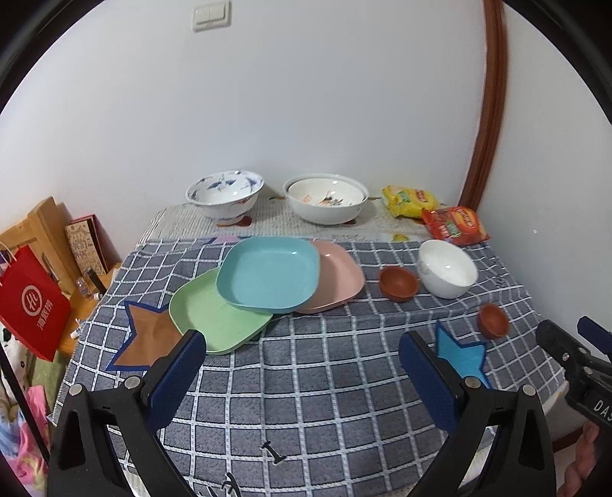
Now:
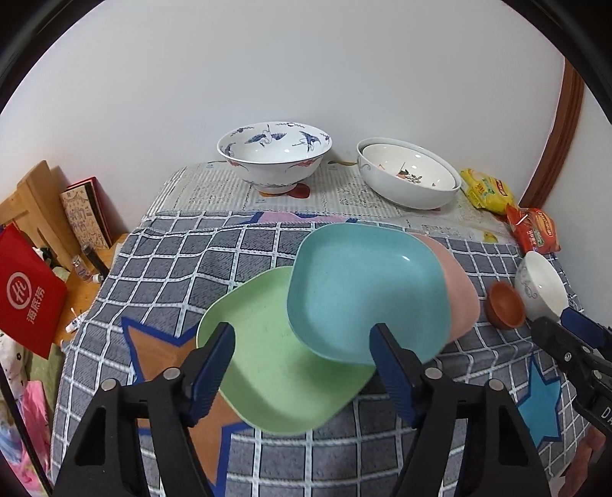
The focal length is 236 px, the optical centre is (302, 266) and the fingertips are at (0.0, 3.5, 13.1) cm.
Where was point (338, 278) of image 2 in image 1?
[252, 269]
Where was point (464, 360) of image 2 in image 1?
[346, 319]
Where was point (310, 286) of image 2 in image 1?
[235, 275]
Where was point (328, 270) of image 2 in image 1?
[246, 265]
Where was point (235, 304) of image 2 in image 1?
[192, 289]
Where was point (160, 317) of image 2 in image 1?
[149, 298]
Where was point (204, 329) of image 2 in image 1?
[174, 301]
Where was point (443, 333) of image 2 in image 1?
[311, 292]
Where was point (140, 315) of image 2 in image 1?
[136, 299]
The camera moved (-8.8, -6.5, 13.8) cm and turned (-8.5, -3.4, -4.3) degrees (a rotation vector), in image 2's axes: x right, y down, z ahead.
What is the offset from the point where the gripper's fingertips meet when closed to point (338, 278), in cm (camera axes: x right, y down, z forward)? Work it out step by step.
Match in image 1: (252, 269)
Lens distortion: small
Corrected for the turn = (252, 269) rotated by (8.5, 3.4, 4.3) degrees = (267, 231)
Disparity in x = 267 - 338 = -71 px
Pixels from centre = 267 - 302 = -35 px
Depth = (focal length * move right - pixels from centre * move ahead) / disparity = (236 * (-8.8) - (-35) * 13.8) / (-71) = (-2076.8 - (-483)) / (-71) = -1593.8 / (-71) = 22.4 cm
Right of the camera = (x - centre x) * depth / focal length = (338 - 302) * 22.4 / 236 = 3.4 cm
Down from the camera = (y - centre y) * depth / focal length = (278 - 266) * 22.4 / 236 = 1.1 cm
From the fingertips = (right, down, depth) - fingertips = (3.4, 1.1, 22.4) - (0.0, 3.5, 13.1) = (3.4, -2.4, 9.3) cm
Between the fingers? no
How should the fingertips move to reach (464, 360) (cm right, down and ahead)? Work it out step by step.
Match in image 1: (346, 319)
Lens distortion: too large to triangulate
Depth ~ 18.4 cm
Right of the camera ~ 16.5 cm
Down from the camera ~ 9.6 cm
From the fingertips = (right, down, depth) - fingertips = (16.5, 9.6, 18.4) - (0.0, 3.5, 13.1) = (16.5, 6.1, 5.3) cm
Between the fingers? no
